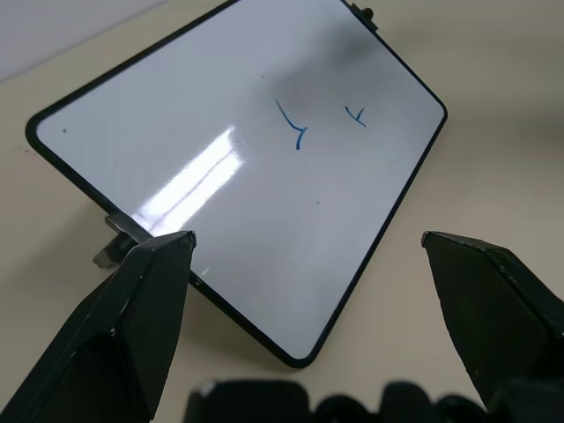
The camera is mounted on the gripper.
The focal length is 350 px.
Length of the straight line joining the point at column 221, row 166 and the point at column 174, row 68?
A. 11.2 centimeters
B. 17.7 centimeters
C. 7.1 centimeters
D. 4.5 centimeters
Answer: C. 7.1 centimeters
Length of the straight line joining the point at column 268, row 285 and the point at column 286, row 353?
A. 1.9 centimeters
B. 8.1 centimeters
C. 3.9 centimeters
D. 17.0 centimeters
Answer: C. 3.9 centimeters
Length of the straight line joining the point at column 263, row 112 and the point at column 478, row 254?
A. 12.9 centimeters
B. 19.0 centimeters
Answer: B. 19.0 centimeters
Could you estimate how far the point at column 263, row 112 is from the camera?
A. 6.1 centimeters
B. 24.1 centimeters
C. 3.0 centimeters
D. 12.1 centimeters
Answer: B. 24.1 centimeters
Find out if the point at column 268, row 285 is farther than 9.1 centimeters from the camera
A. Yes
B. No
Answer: A. Yes
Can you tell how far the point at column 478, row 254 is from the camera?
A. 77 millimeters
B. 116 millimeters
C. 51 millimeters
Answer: A. 77 millimeters
